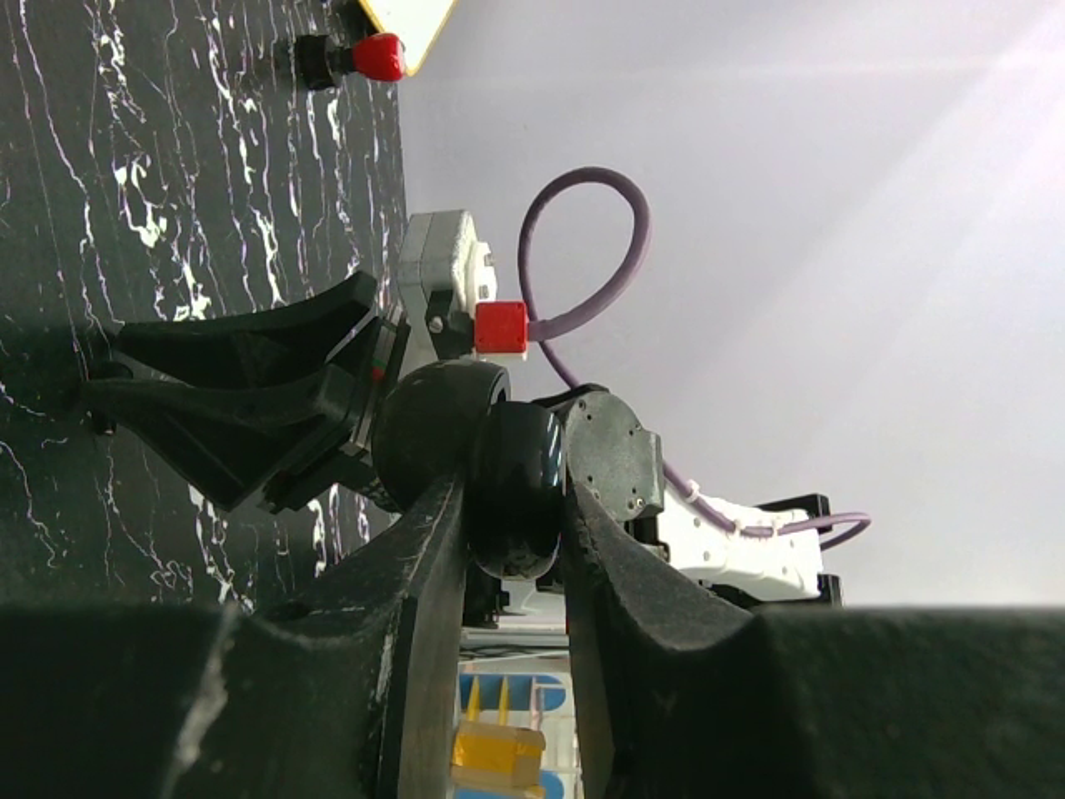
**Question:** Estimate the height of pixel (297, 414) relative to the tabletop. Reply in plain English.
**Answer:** Relative to the tabletop, the height of pixel (297, 414) is 107mm.

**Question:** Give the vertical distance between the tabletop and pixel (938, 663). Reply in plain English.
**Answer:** Relative to the tabletop, the height of pixel (938, 663) is 231mm.

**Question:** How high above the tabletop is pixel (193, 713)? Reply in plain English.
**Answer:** Pixel (193, 713) is 194mm above the tabletop.

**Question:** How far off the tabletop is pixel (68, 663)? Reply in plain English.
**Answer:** Measured up from the tabletop, pixel (68, 663) is at 188mm.

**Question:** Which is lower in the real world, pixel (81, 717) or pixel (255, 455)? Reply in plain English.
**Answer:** Of pixel (81, 717) and pixel (255, 455), pixel (255, 455) is lower.

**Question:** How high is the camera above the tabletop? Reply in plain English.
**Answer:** The camera is 213mm above the tabletop.

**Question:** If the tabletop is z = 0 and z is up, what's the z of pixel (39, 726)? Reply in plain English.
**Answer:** Measured up from the tabletop, pixel (39, 726) is at 187mm.

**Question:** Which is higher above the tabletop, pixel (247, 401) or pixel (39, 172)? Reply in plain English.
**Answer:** Of pixel (247, 401) and pixel (39, 172), pixel (247, 401) is higher.

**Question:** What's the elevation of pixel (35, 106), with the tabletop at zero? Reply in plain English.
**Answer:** Pixel (35, 106) is 0mm above the tabletop.

